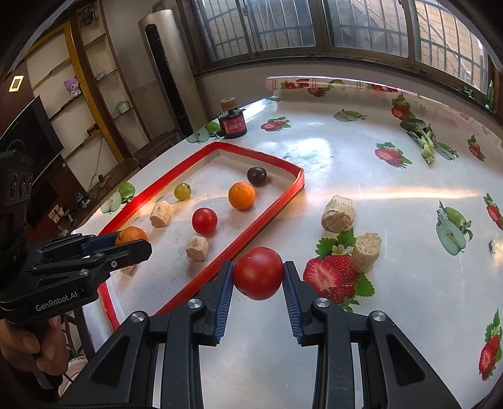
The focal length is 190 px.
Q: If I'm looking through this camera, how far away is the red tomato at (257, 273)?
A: approximately 10.5 centimeters
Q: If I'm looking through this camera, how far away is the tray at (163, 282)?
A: approximately 20.1 centimeters
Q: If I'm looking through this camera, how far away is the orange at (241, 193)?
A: approximately 23.3 centimeters
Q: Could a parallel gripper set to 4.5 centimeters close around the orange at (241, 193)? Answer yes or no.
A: yes
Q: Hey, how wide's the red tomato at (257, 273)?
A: approximately 2.9 centimeters
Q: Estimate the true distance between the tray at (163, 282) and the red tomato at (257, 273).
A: approximately 15.4 centimeters
